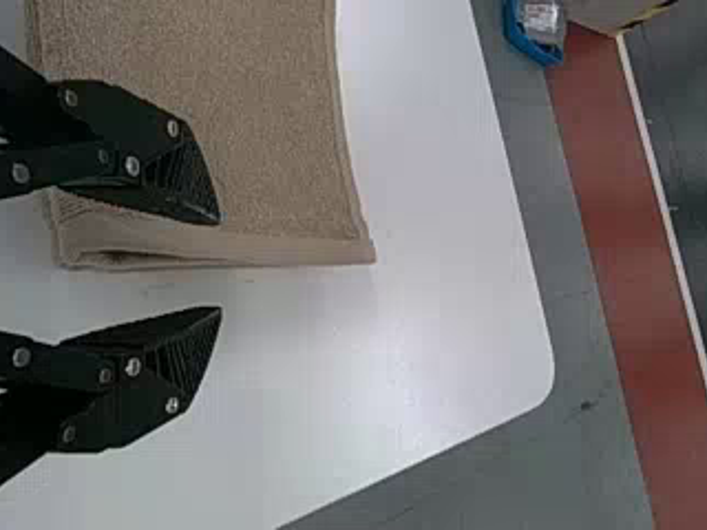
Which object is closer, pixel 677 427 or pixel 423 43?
pixel 423 43

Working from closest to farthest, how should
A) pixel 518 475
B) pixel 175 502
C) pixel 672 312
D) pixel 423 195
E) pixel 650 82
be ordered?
pixel 175 502, pixel 423 195, pixel 518 475, pixel 672 312, pixel 650 82

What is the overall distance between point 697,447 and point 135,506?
2.778 metres

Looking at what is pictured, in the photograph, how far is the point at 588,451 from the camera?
173.1 cm

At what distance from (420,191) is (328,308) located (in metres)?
0.126

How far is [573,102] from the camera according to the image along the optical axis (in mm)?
2175

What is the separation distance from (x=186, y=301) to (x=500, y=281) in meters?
0.255

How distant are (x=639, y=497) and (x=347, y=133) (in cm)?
217.1

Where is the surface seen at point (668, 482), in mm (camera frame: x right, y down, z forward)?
(1384, 958, 2007)

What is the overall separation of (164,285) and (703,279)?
3.238 meters

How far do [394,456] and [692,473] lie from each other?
101.19 inches

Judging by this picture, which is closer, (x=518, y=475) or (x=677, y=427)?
(x=518, y=475)

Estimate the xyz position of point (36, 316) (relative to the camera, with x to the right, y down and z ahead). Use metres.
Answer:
(-0.146, 0.024, 0.231)

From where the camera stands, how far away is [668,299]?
235.5 cm

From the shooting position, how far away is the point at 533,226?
1.812 meters

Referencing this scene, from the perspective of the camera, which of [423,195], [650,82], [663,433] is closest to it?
[423,195]

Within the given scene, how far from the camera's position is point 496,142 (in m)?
0.434

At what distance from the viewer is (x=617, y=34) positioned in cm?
253.4

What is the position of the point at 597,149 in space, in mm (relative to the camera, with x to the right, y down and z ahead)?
(1179, -560, 2231)

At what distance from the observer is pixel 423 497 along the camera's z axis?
1.285 m

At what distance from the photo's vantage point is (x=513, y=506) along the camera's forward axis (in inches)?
57.53

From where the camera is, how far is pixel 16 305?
22.8cm

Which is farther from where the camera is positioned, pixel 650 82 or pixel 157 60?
pixel 650 82
